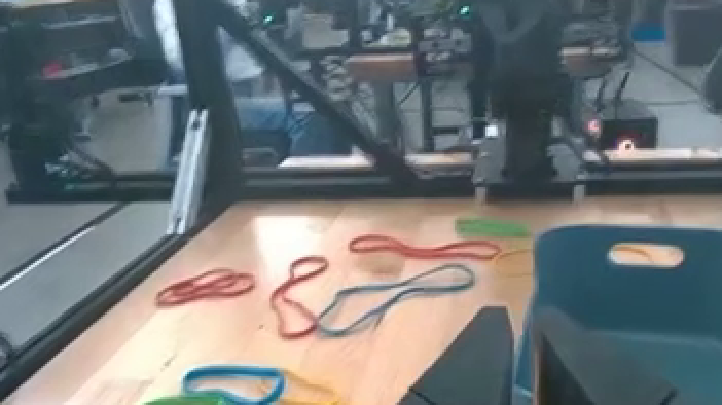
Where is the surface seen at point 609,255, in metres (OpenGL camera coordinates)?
(0.167, -0.036, -0.428)

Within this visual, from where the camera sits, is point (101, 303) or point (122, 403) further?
point (101, 303)

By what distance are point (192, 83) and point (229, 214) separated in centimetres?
15.3

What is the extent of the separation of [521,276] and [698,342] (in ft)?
0.556

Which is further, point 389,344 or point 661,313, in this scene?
point 389,344

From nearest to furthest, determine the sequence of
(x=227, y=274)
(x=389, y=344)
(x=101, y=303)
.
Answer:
(x=389, y=344)
(x=101, y=303)
(x=227, y=274)

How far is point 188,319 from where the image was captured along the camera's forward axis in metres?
0.538

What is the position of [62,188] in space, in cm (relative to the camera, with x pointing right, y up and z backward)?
(-35.8, 1.5, -87.2)

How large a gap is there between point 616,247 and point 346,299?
0.726ft

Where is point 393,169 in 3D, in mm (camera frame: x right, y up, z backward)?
(41, 37, -781)

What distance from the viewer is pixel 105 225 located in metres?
0.765

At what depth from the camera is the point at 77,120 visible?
856mm

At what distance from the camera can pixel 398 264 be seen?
0.602 metres

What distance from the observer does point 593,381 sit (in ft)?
0.247

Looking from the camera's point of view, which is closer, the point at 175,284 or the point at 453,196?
the point at 175,284

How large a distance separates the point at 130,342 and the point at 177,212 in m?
0.245

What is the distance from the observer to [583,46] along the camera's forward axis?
57.2cm

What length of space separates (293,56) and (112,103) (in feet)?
0.955

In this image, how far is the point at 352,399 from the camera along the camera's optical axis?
41.0 cm

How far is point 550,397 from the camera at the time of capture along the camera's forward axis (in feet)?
0.296

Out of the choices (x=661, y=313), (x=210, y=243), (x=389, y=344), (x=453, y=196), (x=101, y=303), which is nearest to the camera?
(x=661, y=313)

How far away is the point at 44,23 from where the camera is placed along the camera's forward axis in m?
0.821

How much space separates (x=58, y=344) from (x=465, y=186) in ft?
1.439
